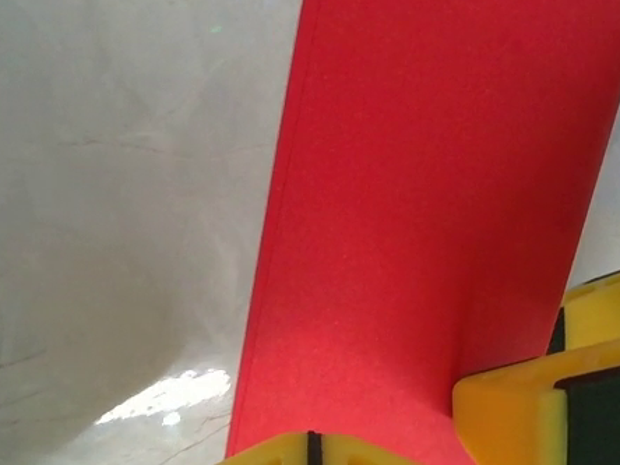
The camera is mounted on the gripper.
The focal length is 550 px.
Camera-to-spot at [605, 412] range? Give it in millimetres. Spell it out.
Ninety-six millimetres.
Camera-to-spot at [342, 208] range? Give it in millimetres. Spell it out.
One hundred sixteen millimetres.
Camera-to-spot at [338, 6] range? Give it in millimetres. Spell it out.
One hundred five millimetres.
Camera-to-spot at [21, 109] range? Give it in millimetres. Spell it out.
Seventy-seven millimetres.
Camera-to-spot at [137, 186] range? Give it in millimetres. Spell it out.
Ninety millimetres.
